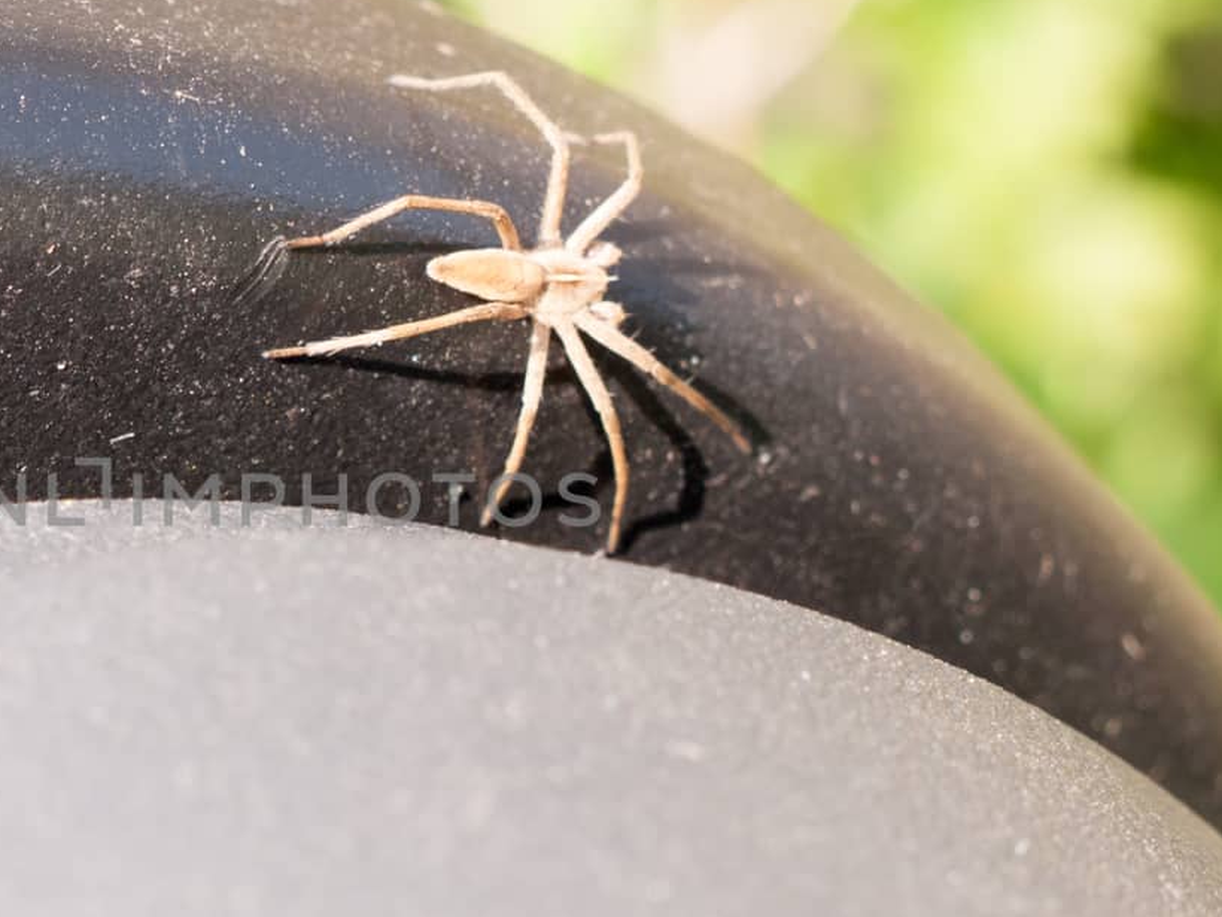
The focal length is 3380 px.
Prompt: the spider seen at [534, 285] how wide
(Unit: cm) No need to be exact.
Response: 4

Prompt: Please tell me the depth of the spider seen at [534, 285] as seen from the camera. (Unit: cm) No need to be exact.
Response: 24

